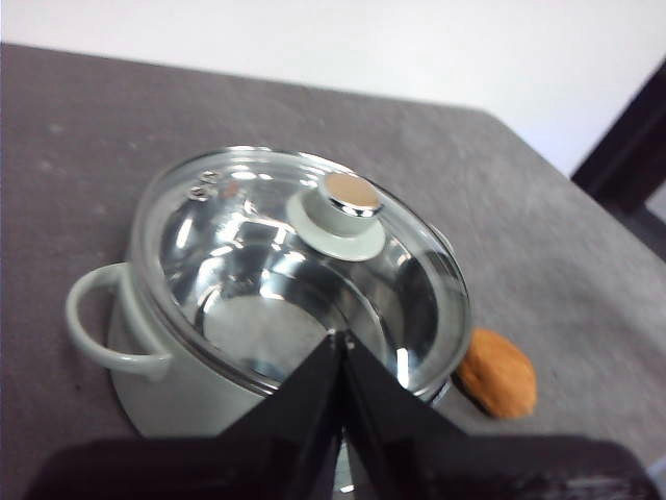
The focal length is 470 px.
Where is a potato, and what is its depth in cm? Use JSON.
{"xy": [497, 372], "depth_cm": 43.8}
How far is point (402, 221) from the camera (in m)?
0.415
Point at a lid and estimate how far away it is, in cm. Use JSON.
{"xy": [261, 261], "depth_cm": 42.0}
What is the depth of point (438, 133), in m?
0.934
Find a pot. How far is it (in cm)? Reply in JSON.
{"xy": [178, 392], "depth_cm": 26.4}
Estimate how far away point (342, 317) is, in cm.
43.7
